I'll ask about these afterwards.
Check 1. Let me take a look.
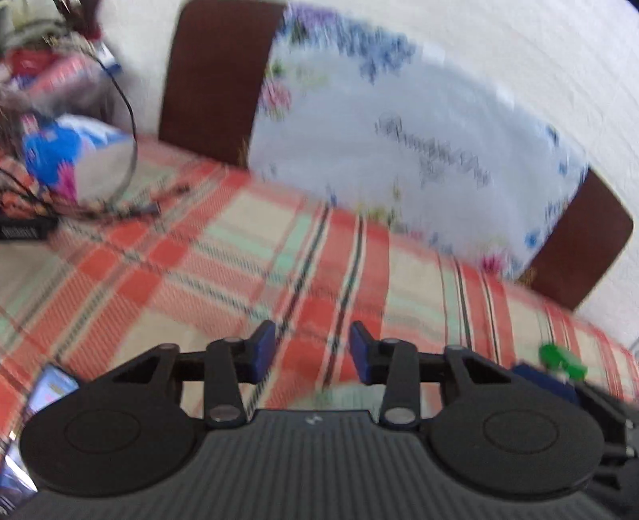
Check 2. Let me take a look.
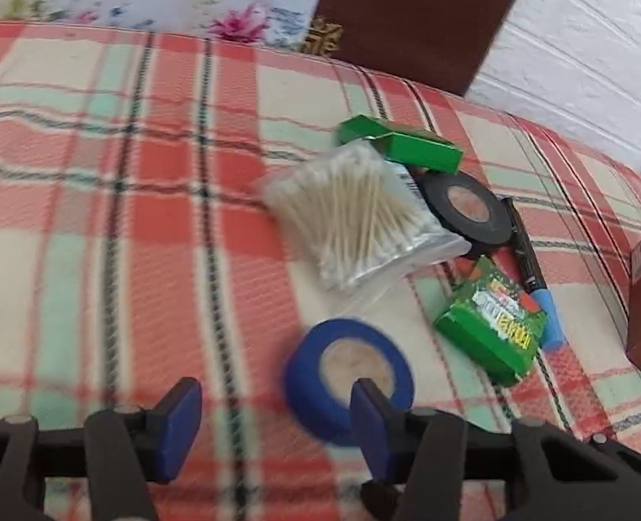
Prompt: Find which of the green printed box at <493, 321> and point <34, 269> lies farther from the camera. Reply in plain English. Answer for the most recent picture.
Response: The green printed box at <493, 321> is the more distant one.

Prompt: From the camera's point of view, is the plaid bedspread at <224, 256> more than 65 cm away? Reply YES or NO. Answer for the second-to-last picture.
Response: NO

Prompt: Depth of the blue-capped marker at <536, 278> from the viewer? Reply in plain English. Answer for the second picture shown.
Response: The blue-capped marker at <536, 278> sits about 32.6 cm away.

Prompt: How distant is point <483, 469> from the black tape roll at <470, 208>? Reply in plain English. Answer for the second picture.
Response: My estimate is 27.7 cm.

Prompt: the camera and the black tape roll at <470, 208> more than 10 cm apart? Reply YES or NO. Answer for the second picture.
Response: YES

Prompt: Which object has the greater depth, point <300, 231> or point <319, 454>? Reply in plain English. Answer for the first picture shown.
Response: Farther: point <300, 231>

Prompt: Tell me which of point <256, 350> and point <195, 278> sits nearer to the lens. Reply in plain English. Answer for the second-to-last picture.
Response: Point <256, 350> is in front.

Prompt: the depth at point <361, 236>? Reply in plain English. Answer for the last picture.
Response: That's 26.0 cm.

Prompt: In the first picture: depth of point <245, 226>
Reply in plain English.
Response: I'd say 31.0 cm.

